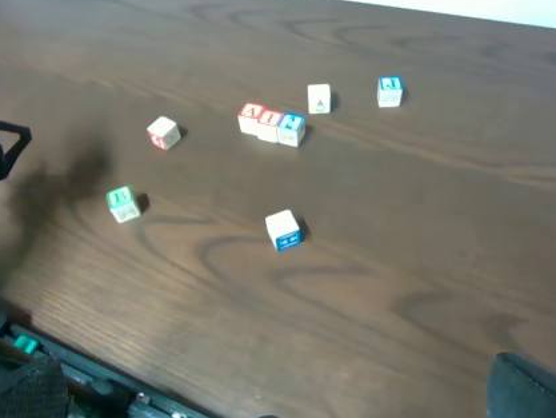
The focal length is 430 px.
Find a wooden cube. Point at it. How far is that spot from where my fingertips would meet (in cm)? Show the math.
Where the fingertips would meet: at (268, 388), depth ≈ 9.5 cm
Wooden cube: at (292, 124), depth ≈ 58.1 cm
Ahead = object depth − fingertip depth = 58.1 − 9.5 = 48.6 cm
Right of the fingertips ≈ 3.1 cm
Down from the fingertips ≈ -17.4 cm
Straight-line distance = √(ahead² + right² + down²) = √(48.6² + 3.1² + (-17.4)²) = 51.7 cm
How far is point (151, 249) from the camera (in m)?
0.529
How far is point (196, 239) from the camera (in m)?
0.530
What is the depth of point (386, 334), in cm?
44.2
